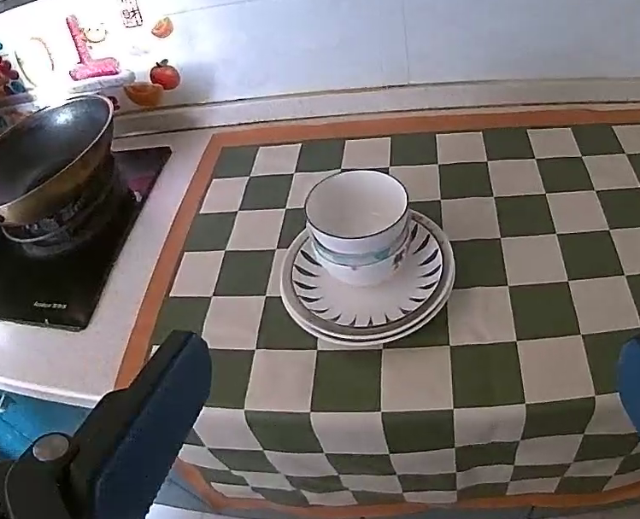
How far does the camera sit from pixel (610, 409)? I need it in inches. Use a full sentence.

From where the picture was taken, pixel (610, 409) is about 19.3in away.

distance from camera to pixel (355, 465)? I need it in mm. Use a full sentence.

Looking through the camera, pixel (355, 465) is about 624mm away.

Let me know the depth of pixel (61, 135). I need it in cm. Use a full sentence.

The range from the camera to pixel (61, 135) is 87.9cm.

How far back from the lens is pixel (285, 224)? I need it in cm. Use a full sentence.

From the lens, pixel (285, 224) is about 76.3cm away.

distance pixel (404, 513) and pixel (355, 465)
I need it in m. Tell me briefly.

Straight-line distance, pixel (404, 513) to pixel (355, 465): 0.251m.

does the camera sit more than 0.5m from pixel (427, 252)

Yes

